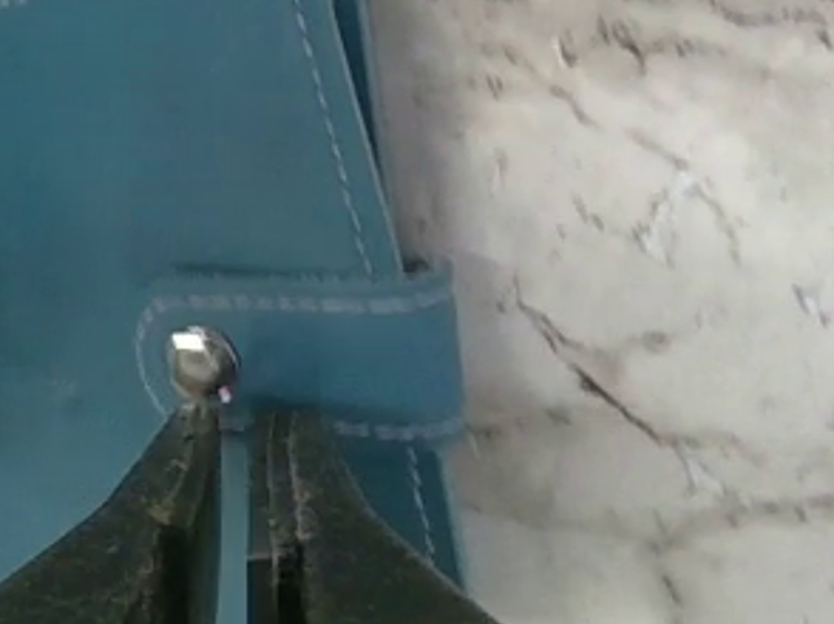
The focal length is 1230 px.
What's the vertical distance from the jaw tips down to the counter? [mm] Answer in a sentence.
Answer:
The drop is 24mm.
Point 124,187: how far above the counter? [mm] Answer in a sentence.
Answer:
Its height is 17mm.
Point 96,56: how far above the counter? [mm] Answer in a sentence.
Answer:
Its height is 17mm.
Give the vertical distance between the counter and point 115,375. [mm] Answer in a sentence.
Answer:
Its height is 17mm.
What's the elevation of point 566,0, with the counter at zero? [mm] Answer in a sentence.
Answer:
Its height is 0mm.
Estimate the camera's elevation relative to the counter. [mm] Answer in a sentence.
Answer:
It's 145mm up.
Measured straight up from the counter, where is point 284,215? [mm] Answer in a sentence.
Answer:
It's 18mm up.
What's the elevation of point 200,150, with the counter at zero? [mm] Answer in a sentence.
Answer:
Its height is 18mm.
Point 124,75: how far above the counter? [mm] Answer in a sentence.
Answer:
Its height is 18mm.
